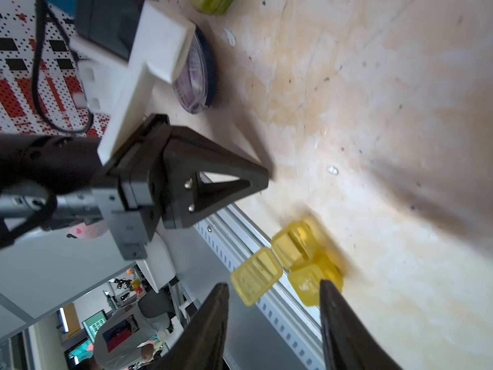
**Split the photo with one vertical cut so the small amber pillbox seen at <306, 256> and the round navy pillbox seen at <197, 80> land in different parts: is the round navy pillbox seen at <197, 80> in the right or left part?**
left

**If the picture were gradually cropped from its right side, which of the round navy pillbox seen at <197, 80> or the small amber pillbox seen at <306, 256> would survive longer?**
the round navy pillbox

